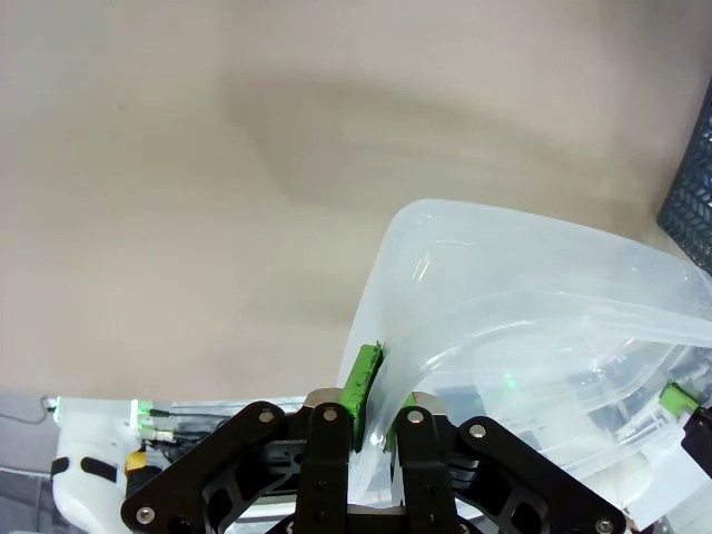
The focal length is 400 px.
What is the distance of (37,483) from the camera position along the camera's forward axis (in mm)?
1701

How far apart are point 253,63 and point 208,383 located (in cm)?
33.4

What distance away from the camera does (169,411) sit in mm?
613

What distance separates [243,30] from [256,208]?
5.28 inches

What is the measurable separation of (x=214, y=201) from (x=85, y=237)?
11.6 cm

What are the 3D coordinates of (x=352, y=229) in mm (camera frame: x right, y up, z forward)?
(-3, 36, 334)

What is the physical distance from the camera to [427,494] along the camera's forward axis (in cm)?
7.9

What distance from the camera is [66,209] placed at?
256 millimetres

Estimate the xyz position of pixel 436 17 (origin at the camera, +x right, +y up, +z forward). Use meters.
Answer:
(0.055, 0.175, 0.235)

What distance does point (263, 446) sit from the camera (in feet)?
0.33

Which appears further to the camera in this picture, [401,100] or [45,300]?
[45,300]

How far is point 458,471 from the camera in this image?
9.9 centimetres

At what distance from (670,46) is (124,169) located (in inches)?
20.06

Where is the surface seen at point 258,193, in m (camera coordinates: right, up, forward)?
(-0.073, 0.060, 0.294)

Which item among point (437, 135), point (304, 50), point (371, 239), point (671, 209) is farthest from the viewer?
point (671, 209)

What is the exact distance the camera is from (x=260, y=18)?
8.42 inches

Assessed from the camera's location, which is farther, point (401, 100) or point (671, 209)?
point (671, 209)

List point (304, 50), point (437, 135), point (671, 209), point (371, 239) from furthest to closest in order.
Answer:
point (671, 209), point (371, 239), point (437, 135), point (304, 50)

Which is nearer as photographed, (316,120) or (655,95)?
(316,120)

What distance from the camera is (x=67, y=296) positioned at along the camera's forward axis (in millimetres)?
304

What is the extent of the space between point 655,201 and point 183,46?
526mm

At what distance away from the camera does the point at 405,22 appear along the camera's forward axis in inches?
9.23

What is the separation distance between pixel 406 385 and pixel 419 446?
0.087ft
